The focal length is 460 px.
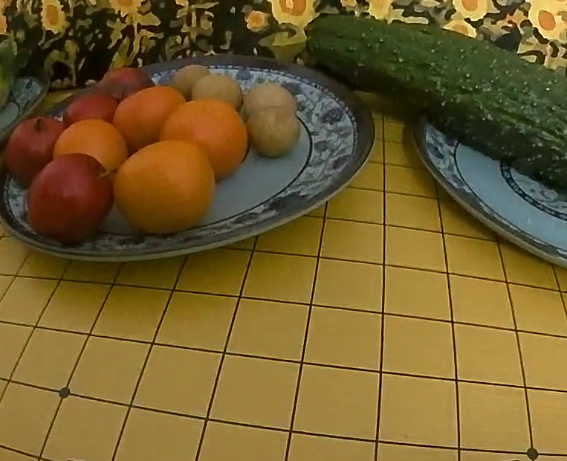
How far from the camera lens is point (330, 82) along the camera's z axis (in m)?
0.234

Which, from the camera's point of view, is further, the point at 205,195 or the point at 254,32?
the point at 254,32

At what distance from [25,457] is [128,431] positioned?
0.112ft

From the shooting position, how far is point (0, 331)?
0.141 metres

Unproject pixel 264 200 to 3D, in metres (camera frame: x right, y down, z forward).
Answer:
(-0.007, -0.012, 0.178)

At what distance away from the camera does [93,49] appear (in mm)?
293

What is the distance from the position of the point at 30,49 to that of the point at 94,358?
28.3 cm

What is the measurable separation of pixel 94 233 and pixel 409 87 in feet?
0.477

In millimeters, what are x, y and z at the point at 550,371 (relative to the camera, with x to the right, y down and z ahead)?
(87, 42, 125)

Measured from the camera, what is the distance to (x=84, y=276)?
159 millimetres

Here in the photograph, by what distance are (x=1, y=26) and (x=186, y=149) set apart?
0.892 ft

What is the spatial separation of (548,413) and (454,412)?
0.106 ft

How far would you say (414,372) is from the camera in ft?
0.416

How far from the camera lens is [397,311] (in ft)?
0.474

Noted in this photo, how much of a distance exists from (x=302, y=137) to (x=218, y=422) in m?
0.140

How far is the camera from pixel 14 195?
0.587 feet

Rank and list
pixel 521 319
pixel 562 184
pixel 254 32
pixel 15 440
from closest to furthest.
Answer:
1. pixel 15 440
2. pixel 521 319
3. pixel 562 184
4. pixel 254 32

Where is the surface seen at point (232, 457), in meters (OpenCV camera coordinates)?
(-0.014, 0.058, 0.108)

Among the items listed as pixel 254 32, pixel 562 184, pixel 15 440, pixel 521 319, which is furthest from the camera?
pixel 254 32

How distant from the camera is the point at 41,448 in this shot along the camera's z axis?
0.108 meters

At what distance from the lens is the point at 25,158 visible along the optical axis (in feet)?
0.580

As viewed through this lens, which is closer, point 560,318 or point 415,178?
point 560,318

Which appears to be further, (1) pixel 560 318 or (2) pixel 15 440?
(1) pixel 560 318
